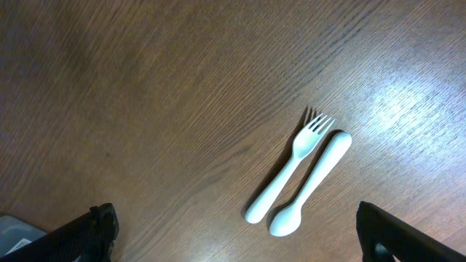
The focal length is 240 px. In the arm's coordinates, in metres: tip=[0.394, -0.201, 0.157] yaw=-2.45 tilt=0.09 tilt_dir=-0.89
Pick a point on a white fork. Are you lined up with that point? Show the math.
White fork: pixel (308, 137)
Spot straight below the gripper: (231, 112)
Error right in the picture ≈ 0.083 m
Error up in the picture ≈ -0.027 m
Picture right, in the arm's axes = (cos(yaw), sin(yaw)) = (cos(-2.45), sin(-2.45)) = (-0.770, -0.638)
Picture up, in the arm's axes = (-sin(yaw), cos(yaw)) = (0.638, -0.770)
Move = error right × picture right + error up × picture up = 0.083 × (-0.770, -0.638) + (-0.027) × (0.638, -0.770) = (-0.081, -0.032) m
Target = tip + move = (0.394, -0.201) + (-0.081, -0.032) = (0.313, -0.233) m
Distance to move = √((-0.081)² + (-0.032)²) = 0.087 m
Lined up (within 0.02 m)? 0.087 ≥ 0.02, so no
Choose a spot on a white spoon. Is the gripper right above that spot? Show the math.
White spoon: pixel (287, 219)
Spot straight below the gripper: (231, 112)
Error right in the picture ≈ 0.070 m
Error up in the picture ≈ -0.136 m
Picture right, in the arm's axes = (cos(yaw), sin(yaw)) = (cos(-2.45), sin(-2.45)) = (-0.770, -0.638)
Picture up, in the arm's axes = (-sin(yaw), cos(yaw)) = (0.638, -0.770)
Move = error right × picture right + error up × picture up = 0.070 × (-0.770, -0.638) + (-0.136) × (0.638, -0.770) = (-0.141, 0.060) m
Target = tip + move = (0.394, -0.201) + (-0.141, 0.060) = (0.253, -0.141) m
Distance to move = √((-0.141)² + 0.060²) = 0.153 m
Lined up (within 0.02 m)? 0.153 ≥ 0.02, so no
